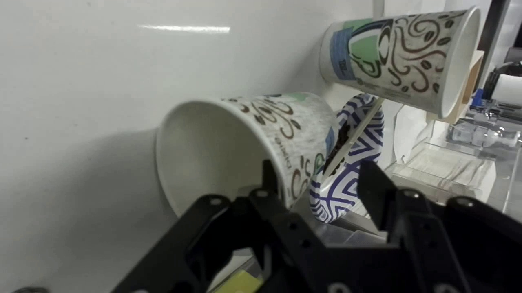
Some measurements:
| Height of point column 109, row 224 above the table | 0.000 m |
